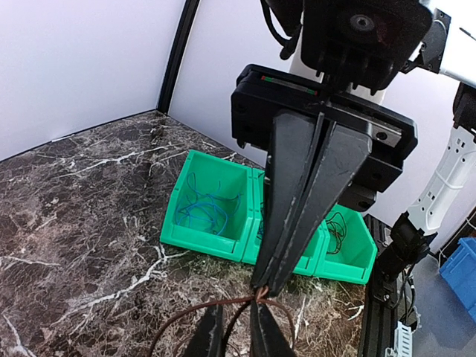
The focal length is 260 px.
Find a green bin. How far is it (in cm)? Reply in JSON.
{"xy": [213, 186], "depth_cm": 48.5}
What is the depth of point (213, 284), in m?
0.339
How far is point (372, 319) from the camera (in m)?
0.355
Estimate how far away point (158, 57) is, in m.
0.682
